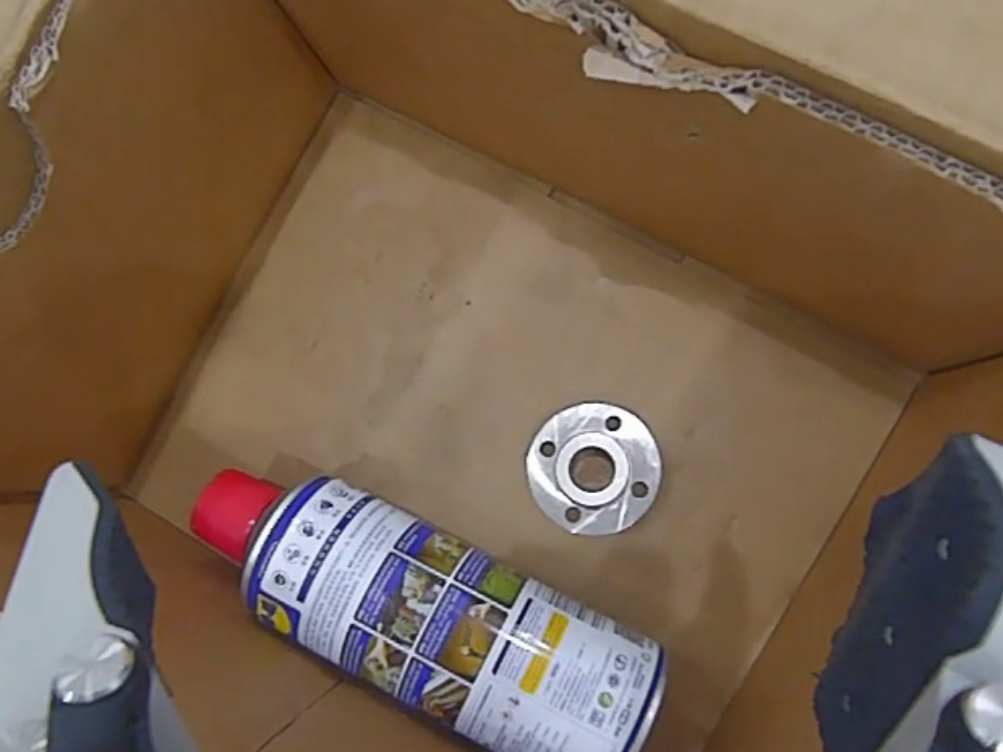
Prompt: Which sideways nudge to the red cap at (x=230, y=503) is the risky one with the round metal flange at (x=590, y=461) nearby, right or left from the camera's view?
Response: right

Prompt: In an unaltered print of this photo, which half, left or right, should you tell a friend to check for the part of the cardboard box at (x=820, y=46)?
Response: right

Prompt: Suppose a robot labels objects in order along a horizontal pass, and the round metal flange gets an earlier label than the red cap at (x=230, y=503). Did it start at the right or left?
Response: right

Prompt: A puck slides from the cardboard box at (x=820, y=46) horizontally toward the right border of the image. Will it go over the image's central vertical line?
Response: no

